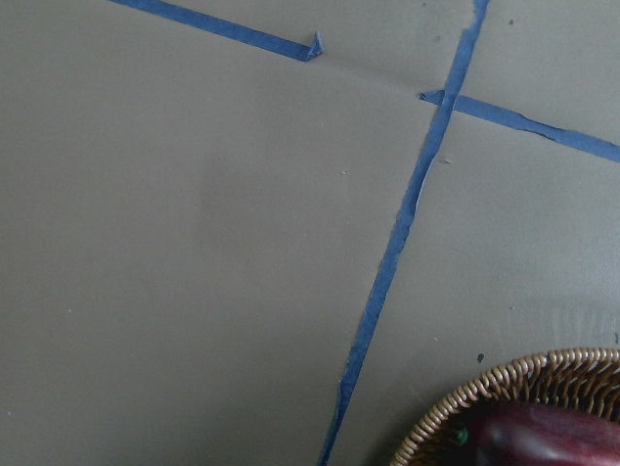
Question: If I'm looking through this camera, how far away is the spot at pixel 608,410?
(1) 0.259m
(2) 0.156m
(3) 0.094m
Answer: (1)

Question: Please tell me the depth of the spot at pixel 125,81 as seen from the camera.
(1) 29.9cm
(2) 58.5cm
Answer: (1)

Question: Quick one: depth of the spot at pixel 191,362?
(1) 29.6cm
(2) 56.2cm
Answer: (1)

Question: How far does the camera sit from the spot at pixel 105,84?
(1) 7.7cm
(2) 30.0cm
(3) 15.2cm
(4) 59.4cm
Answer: (2)

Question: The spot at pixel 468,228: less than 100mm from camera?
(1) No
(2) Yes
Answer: (1)

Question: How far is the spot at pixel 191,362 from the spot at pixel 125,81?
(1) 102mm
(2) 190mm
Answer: (2)

